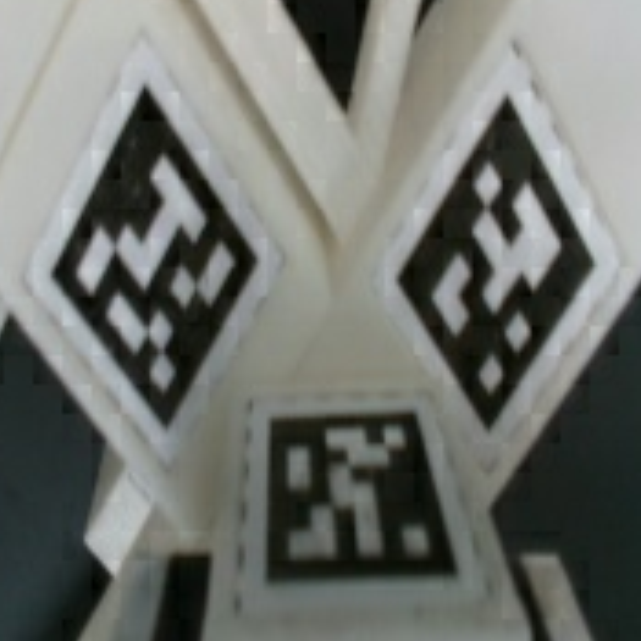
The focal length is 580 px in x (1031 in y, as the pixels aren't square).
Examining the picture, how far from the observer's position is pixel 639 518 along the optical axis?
206 mm

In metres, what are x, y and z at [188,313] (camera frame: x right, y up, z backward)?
(-0.020, 0.001, -0.089)

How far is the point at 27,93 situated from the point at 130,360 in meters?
0.026

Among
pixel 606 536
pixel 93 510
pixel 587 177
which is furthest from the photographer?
pixel 606 536

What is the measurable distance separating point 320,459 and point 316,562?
0.46 inches

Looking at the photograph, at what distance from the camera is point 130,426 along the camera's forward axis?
3.60 inches

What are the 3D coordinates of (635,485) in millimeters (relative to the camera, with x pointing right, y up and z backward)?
(108, -32, -203)

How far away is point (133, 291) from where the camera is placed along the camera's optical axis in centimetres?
8.7

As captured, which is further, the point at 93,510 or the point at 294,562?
the point at 93,510

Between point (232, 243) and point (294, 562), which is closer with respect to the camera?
point (294, 562)

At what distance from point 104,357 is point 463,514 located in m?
0.055

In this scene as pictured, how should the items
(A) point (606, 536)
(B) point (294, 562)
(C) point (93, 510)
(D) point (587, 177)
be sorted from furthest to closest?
(A) point (606, 536) > (C) point (93, 510) > (D) point (587, 177) > (B) point (294, 562)

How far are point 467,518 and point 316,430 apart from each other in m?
0.020

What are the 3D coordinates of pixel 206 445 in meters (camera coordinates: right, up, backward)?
(-0.018, -0.011, -0.093)

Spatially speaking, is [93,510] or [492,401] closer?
[492,401]

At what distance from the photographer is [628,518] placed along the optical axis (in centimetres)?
20.6

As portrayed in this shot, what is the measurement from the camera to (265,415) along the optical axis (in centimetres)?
8.2

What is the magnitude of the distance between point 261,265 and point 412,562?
3.7 centimetres

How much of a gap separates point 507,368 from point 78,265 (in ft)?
0.218

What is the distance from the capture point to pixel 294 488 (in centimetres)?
7.1

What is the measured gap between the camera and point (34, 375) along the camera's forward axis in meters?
0.184

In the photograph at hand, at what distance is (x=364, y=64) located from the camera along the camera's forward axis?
9.5 centimetres

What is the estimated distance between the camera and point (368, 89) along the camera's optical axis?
0.302 feet
